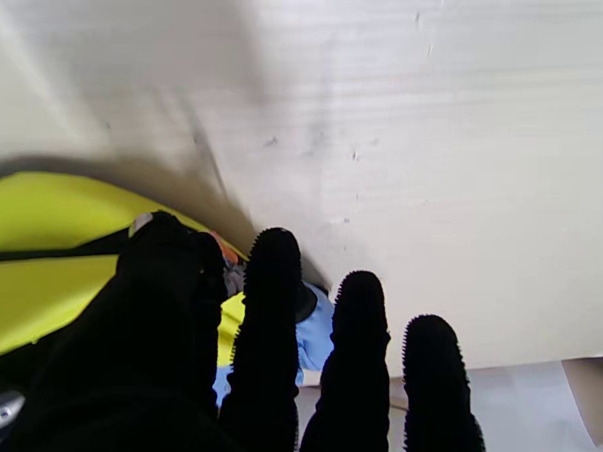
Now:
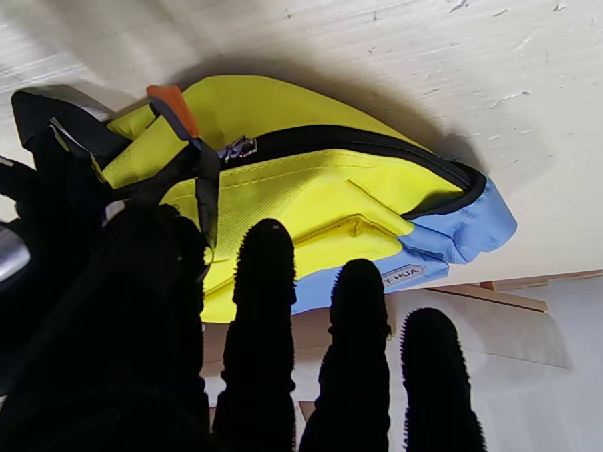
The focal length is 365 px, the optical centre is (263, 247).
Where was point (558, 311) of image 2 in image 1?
hidden
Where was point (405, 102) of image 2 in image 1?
[241, 216]
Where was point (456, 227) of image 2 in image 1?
[302, 339]
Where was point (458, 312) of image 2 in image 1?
hidden
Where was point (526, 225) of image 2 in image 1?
hidden
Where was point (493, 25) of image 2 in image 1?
[304, 162]
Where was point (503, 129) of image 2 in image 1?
[335, 248]
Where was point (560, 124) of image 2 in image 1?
[382, 248]
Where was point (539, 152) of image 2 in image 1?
[372, 269]
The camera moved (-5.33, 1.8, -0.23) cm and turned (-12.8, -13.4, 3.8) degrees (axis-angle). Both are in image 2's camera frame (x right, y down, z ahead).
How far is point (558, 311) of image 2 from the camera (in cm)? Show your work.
Same point in image 1: hidden, so can't triangulate
Estimated depth ≈ 60.2 cm
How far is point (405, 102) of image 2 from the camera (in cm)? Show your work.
Same point in image 1: (241, 216)
Lens distortion: small
With the camera's turn undone = (241, 216) rotated by (12.8, 13.4, -3.8) degrees = (323, 128)
Disparity in x = 323 - 405 = -82 px
Pixels from centre = 323 - 263 = 60 px
Depth = (focal length · move right - pixels from centre · move ahead) / disparity = (365 · (-5.33) - 60 · (-0.23)) / (-82) = (-1945.45 - (-13.8)) / (-82) = -1931.65 / (-82) = 23.6 cm
